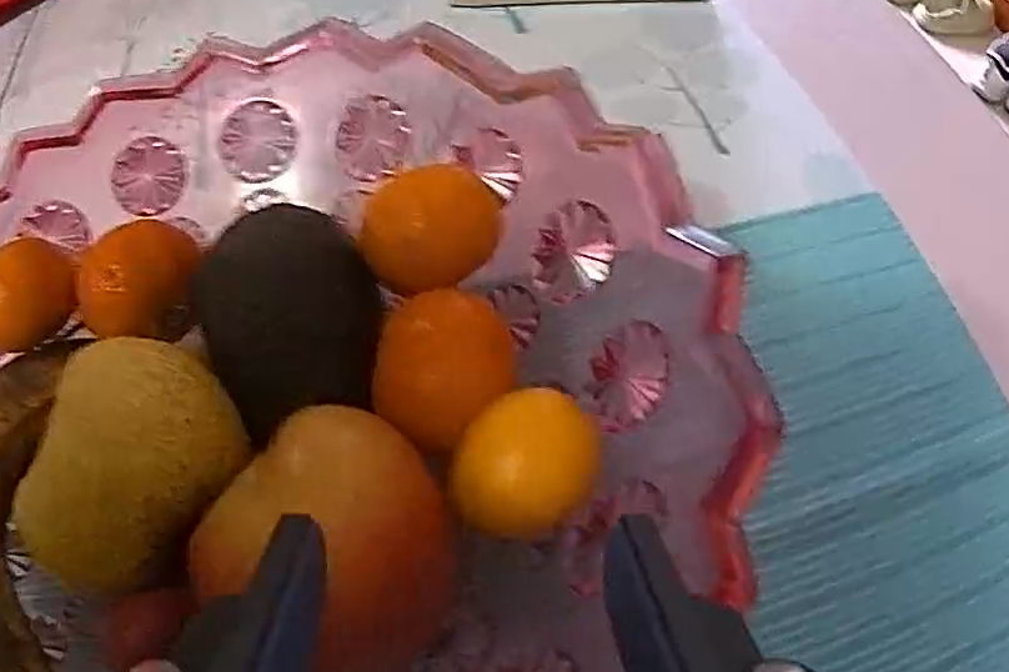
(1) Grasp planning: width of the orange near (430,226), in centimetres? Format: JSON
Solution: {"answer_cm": 3.9}
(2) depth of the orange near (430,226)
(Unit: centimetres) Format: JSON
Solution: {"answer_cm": 20.5}
